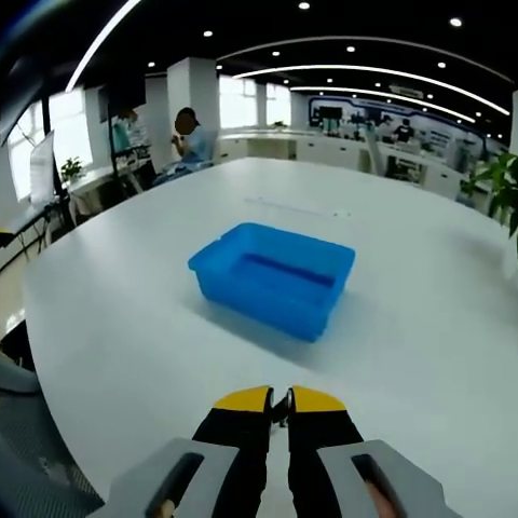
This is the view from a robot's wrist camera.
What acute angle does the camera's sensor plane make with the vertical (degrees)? 34
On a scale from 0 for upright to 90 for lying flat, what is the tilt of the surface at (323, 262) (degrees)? 9
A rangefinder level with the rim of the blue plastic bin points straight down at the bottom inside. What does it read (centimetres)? 5
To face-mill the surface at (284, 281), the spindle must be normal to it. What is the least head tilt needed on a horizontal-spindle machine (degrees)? 88
